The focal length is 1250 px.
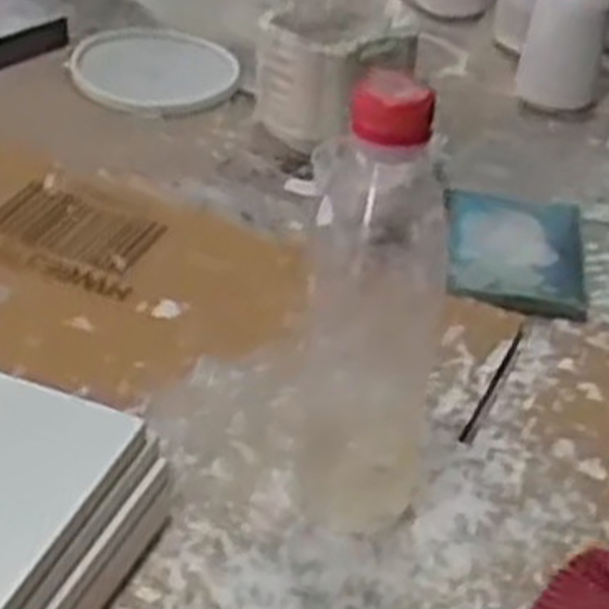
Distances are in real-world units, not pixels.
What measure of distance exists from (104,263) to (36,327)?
75mm

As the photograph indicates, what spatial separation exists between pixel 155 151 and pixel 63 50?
0.119 metres

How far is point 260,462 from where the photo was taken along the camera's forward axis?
0.638 meters

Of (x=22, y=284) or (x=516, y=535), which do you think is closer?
(x=516, y=535)

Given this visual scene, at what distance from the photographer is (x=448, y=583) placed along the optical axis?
57.8cm

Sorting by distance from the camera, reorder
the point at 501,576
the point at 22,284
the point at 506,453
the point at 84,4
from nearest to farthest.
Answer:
the point at 501,576, the point at 506,453, the point at 22,284, the point at 84,4

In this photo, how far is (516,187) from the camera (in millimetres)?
920

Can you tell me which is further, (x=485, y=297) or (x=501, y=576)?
(x=485, y=297)

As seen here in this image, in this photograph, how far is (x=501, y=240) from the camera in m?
0.818

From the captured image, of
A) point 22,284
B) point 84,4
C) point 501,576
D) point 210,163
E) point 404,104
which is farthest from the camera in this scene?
point 84,4

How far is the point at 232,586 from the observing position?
568 millimetres

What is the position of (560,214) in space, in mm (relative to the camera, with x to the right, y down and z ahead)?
(176, -62, 861)

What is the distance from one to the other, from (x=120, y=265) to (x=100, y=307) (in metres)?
0.039

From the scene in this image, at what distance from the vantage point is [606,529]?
0.603 meters

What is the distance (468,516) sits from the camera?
2.015 ft

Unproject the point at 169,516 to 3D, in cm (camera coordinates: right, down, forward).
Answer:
(-6.5, 10.2, 60.4)

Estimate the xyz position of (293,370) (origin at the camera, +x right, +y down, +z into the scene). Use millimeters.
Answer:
(-6, 36, 683)

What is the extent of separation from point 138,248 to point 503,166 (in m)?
0.302

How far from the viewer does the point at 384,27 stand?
0.902 metres

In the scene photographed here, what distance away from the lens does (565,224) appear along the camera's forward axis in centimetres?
85.3

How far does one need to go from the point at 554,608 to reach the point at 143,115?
0.618m

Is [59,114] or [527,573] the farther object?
[59,114]

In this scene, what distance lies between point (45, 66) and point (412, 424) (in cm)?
45.7
